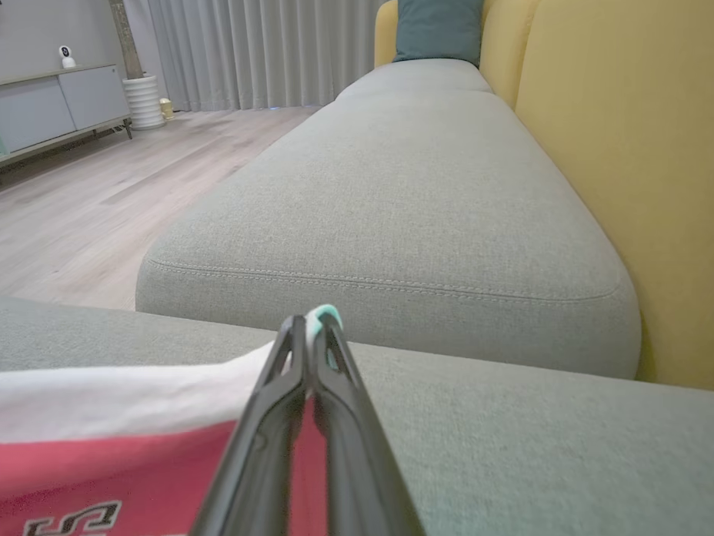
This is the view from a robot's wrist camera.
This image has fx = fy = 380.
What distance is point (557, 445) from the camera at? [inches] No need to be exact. Close to 7 inches.
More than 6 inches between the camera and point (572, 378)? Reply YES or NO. YES
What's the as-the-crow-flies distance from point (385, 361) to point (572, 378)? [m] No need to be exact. Approximately 0.11 metres.
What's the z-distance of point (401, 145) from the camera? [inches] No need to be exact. About 25 inches from the camera.
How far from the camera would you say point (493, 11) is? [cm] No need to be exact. Looks like 188 centimetres.
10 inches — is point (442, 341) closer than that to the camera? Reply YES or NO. NO
